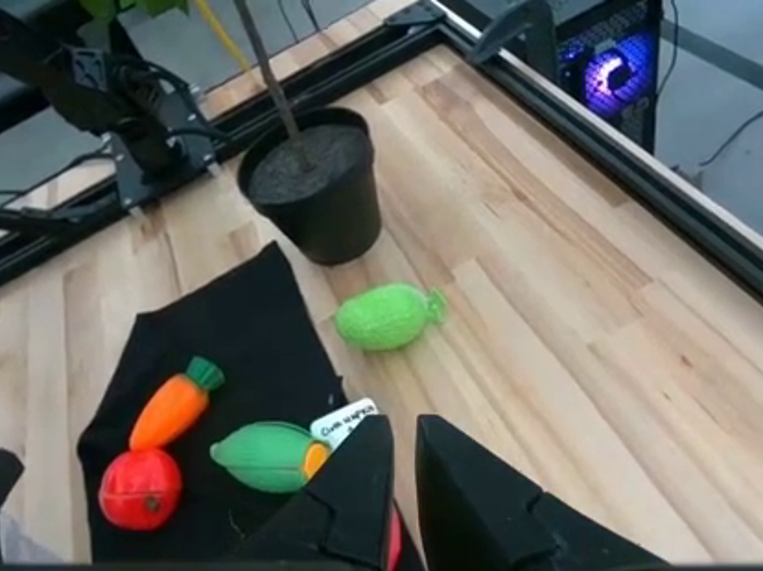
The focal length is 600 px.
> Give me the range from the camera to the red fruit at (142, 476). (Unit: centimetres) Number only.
42.8
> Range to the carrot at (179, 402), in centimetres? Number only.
47.7
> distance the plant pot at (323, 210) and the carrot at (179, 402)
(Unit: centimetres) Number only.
19.1
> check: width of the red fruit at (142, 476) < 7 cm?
yep
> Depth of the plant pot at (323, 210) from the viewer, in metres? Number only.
0.486
